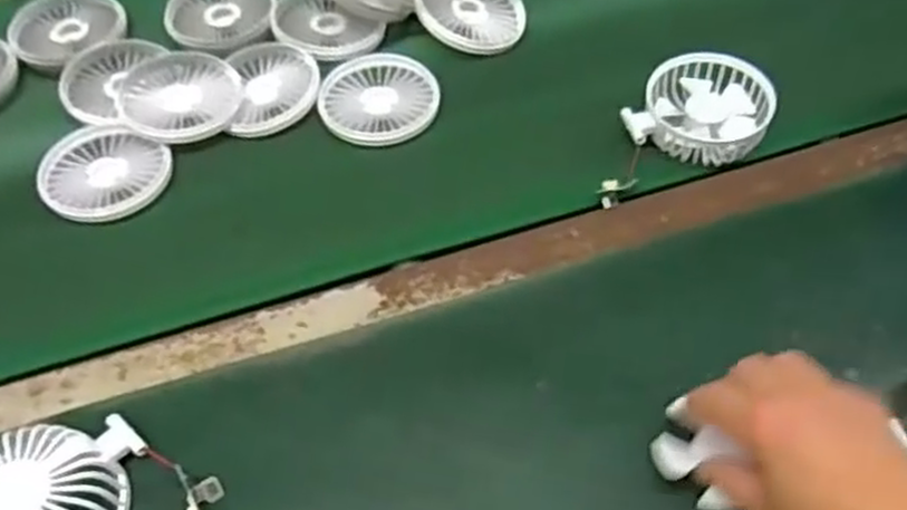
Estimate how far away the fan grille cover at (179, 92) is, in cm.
61.9
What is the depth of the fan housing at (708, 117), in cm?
60.4
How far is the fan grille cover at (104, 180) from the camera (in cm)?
58.9
